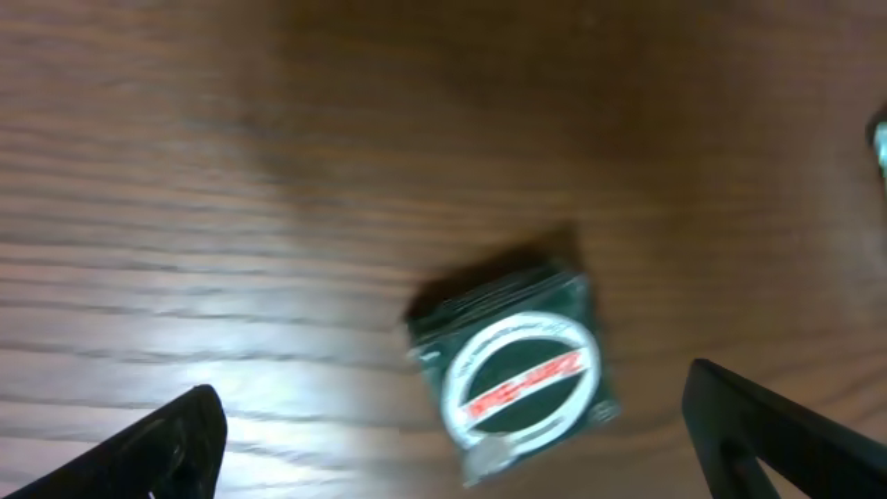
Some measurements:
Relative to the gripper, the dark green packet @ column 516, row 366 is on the right.
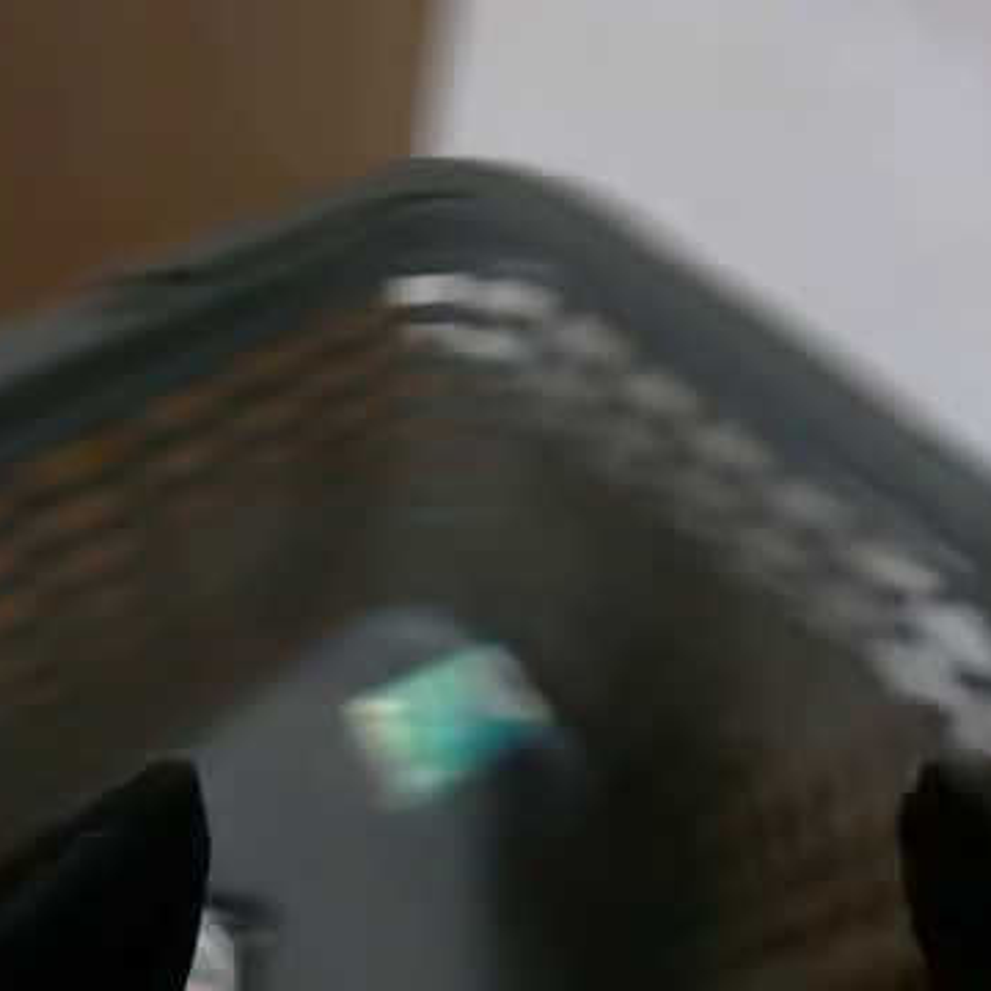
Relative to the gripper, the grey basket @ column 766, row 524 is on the right.
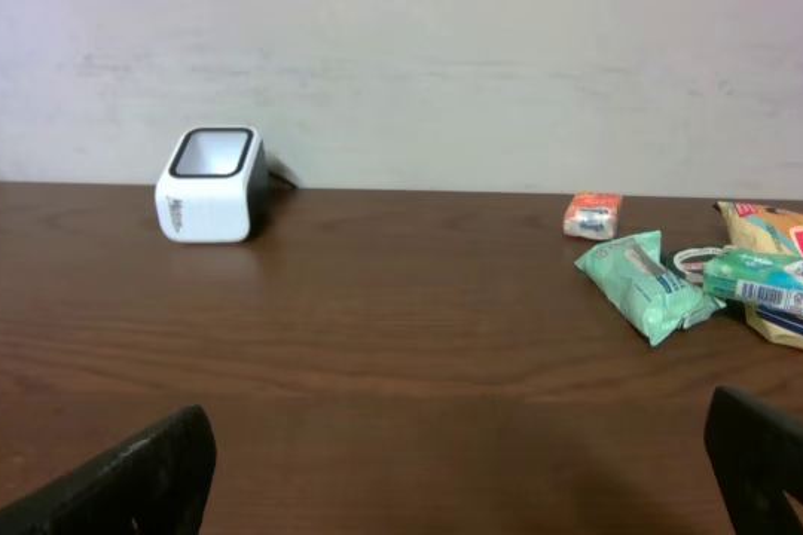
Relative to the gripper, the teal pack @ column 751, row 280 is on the right.
